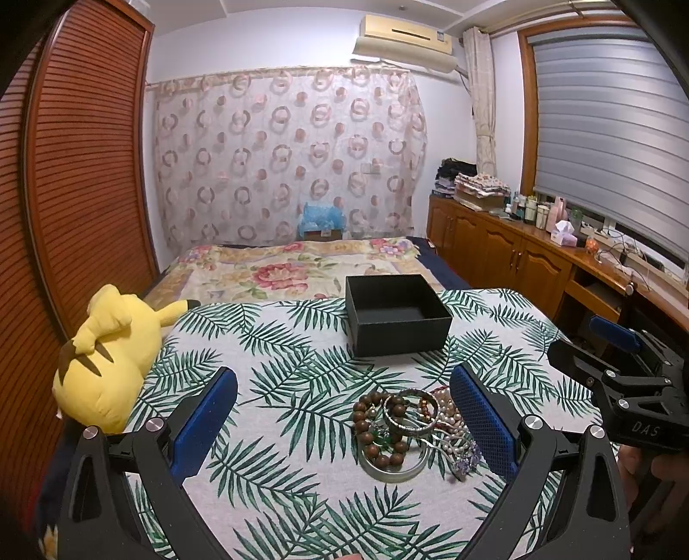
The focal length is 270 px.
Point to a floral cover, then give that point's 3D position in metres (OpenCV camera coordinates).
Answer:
[293,266], at (-0.253, -0.134, 1.302)

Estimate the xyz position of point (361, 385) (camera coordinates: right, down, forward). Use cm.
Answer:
(2.0, 10.9, 30.1)

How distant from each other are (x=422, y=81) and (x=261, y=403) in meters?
2.552

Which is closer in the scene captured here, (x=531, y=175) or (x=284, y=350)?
(x=284, y=350)

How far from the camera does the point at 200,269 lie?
46.33 inches

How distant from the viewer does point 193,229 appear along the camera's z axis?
195.1 cm

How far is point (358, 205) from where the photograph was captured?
2153 mm

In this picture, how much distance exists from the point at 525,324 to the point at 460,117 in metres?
2.340

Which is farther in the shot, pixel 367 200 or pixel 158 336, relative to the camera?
pixel 367 200

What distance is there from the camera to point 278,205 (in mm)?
2040

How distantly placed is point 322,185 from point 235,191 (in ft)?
2.362

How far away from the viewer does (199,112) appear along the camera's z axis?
150.3cm

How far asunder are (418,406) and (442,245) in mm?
2115

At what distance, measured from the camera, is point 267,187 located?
6.389 ft

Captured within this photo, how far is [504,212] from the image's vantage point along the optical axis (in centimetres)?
156.9

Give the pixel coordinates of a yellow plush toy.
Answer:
(103, 356)

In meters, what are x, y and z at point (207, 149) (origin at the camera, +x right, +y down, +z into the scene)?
(-1.086, -1.140, 1.674)

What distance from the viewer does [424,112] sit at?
183.8 cm

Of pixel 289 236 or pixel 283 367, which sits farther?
pixel 289 236
